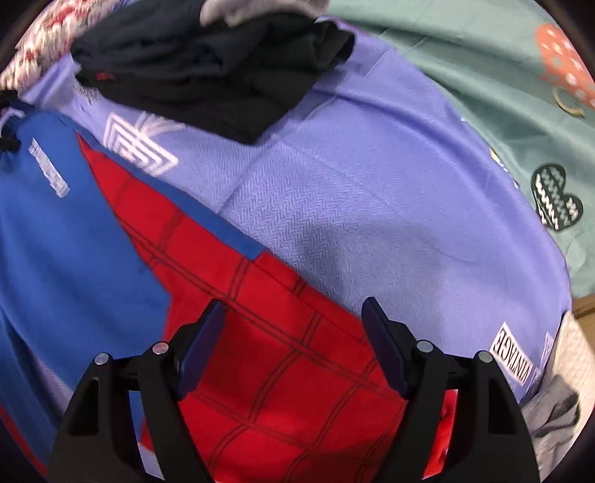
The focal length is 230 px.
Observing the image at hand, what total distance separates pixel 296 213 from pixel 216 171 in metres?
0.060

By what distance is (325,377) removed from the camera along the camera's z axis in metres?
0.115

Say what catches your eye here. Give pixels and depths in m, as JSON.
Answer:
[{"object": "red web-patterned panel", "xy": [283, 372], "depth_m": 0.113}, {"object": "sheet", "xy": [372, 223], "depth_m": 0.147}]

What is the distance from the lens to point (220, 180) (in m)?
0.139

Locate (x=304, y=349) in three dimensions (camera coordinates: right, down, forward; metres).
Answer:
(0.005, 0.059, 0.117)

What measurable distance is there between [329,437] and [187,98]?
0.249 metres

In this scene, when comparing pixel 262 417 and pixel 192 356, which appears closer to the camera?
pixel 192 356

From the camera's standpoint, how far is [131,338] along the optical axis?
100 millimetres

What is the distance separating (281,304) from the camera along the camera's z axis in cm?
12.0

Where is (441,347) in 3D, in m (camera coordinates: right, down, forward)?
(0.114, 0.081, 0.137)

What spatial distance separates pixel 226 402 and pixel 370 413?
92mm

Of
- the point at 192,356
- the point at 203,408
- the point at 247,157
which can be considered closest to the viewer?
the point at 192,356

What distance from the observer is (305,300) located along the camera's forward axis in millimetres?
122

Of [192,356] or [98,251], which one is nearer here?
[192,356]

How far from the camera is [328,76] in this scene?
16.9 cm

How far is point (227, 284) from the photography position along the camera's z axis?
0.118 metres

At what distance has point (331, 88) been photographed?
16.9cm

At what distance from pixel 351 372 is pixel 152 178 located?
0.178 meters
